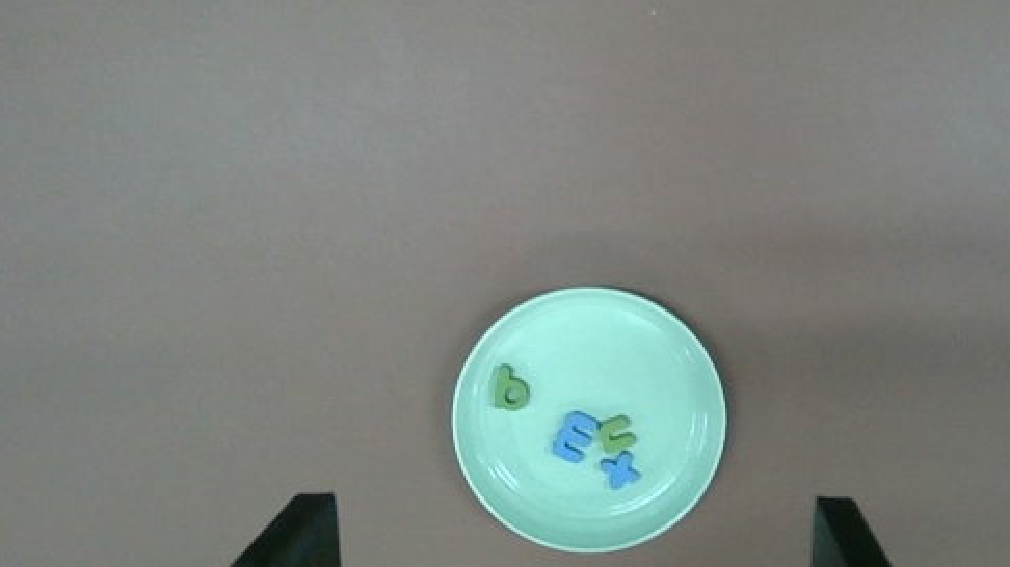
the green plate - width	199 millimeters
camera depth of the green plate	607 millimeters
